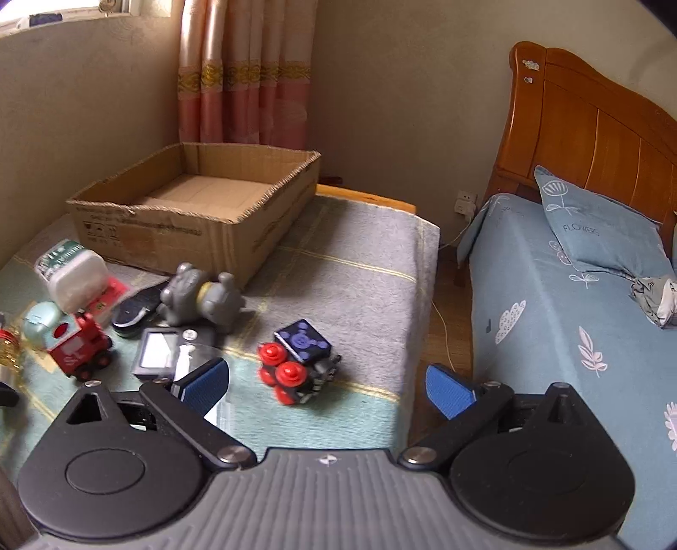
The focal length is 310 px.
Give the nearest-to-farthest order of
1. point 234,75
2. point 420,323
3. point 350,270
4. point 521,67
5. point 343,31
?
point 420,323 < point 350,270 < point 234,75 < point 521,67 < point 343,31

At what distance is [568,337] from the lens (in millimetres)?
441

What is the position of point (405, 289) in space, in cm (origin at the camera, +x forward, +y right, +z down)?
(32.4, 8.2, -0.1)

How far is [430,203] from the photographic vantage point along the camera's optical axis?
1262mm

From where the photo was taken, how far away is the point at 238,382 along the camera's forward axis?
0.735 ft

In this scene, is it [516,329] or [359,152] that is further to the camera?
[359,152]

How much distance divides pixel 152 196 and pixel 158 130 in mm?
312

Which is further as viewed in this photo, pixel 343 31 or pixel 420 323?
pixel 343 31

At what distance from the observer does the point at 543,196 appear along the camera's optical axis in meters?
0.826

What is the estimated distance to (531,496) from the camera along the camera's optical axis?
0.037 meters

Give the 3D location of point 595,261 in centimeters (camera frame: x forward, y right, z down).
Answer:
(63.8, 74.7, -8.1)

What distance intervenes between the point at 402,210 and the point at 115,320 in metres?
0.413

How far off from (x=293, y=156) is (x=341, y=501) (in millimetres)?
463

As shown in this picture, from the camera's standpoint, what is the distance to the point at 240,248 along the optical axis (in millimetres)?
264

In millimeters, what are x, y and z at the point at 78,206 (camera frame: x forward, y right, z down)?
(270, -287, -97)

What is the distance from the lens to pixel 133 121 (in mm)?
503

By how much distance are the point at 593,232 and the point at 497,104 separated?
60.2cm

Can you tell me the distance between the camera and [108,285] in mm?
270

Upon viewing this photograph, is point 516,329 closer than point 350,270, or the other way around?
point 350,270

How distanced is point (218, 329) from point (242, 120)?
0.623m

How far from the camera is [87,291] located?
24.0 cm

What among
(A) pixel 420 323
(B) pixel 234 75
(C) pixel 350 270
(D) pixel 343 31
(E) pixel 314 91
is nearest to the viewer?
(A) pixel 420 323

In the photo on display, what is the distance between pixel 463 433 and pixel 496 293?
814 mm
